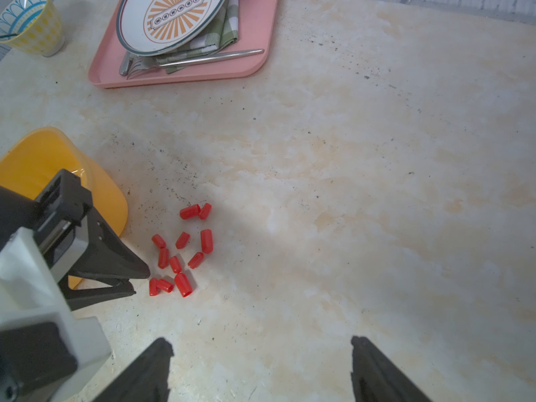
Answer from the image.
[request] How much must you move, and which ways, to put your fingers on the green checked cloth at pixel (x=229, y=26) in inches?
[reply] Left by 2.0 inches / up by 6.5 inches / forward by 13.1 inches
